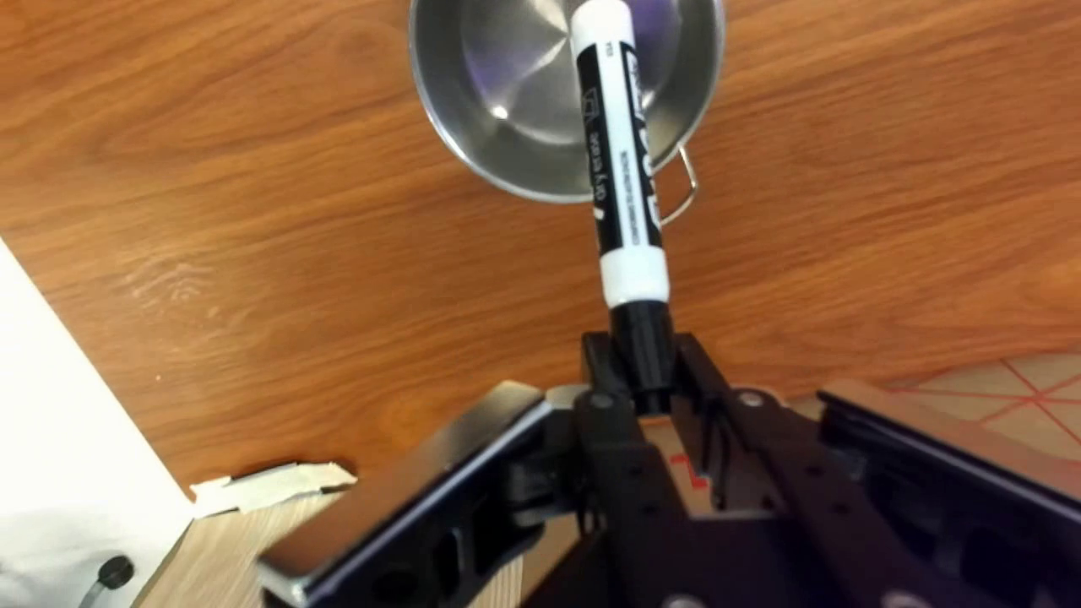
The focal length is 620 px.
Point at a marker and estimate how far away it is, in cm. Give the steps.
Location: (602, 30)
Edges: (592, 210), (656, 202)
Apparent size = √((656 - 592)² + (210 - 202)²) = 64 px
True size ≈ 1.7 cm
Depth = focal length × true size / apparent size = 620 × 1.7 / 64 = 16.5 cm
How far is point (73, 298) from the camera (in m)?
0.327
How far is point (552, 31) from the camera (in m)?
0.253
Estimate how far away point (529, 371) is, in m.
0.334
